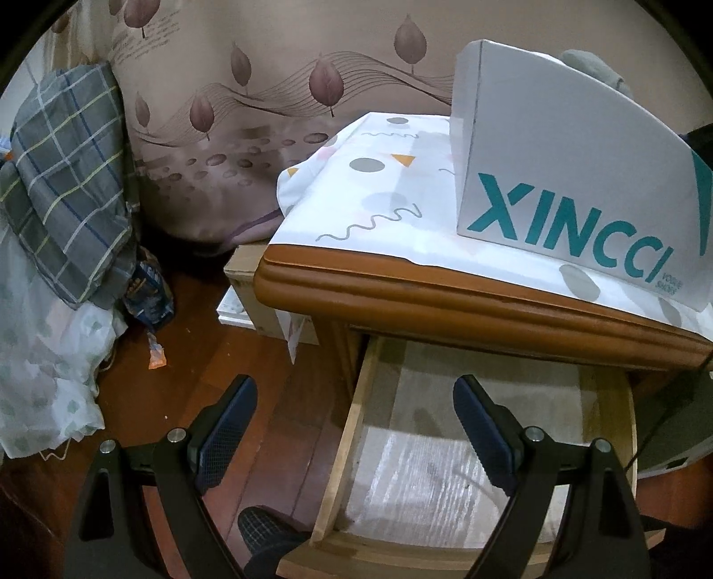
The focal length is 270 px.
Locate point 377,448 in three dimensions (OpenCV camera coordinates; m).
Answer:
(0.025, 0.164, 0.277)

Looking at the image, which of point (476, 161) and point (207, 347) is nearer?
point (476, 161)

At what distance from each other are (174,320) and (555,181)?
0.947 metres

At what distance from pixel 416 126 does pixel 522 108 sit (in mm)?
275

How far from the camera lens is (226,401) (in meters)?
0.086

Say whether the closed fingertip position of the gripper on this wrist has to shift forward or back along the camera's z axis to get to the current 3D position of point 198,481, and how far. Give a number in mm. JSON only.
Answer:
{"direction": "back", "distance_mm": 74}

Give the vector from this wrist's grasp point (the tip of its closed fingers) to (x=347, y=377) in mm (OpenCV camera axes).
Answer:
(-8, 49, 165)

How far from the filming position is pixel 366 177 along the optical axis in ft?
0.677

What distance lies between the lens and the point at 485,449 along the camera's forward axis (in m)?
0.078

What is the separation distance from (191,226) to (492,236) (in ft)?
2.419

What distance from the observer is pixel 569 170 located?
97 mm

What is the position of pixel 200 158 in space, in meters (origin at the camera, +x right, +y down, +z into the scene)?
(-0.347, -0.323, 0.483)

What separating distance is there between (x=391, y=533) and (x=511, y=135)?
0.346m

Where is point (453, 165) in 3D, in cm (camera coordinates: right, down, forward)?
(9.0, -12.5, 21.7)

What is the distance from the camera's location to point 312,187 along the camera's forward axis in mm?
201

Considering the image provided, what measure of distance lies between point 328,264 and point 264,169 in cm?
47.7

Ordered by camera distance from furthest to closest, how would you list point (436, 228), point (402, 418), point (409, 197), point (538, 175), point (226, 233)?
point (226, 233), point (402, 418), point (409, 197), point (436, 228), point (538, 175)

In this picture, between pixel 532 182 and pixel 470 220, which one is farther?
pixel 470 220

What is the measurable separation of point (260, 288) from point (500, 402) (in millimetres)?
308

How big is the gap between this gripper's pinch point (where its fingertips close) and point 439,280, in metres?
0.062

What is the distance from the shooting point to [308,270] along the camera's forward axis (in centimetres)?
14.6

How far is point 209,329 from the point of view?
0.717 m

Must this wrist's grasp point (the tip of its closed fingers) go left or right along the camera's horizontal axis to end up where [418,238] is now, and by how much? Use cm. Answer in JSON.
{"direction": "right", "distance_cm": 3.6}

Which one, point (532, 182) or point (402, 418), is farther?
point (402, 418)

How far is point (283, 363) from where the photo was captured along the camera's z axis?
64.3cm

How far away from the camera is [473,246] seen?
0.146m

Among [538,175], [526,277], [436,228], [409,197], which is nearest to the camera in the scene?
[538,175]
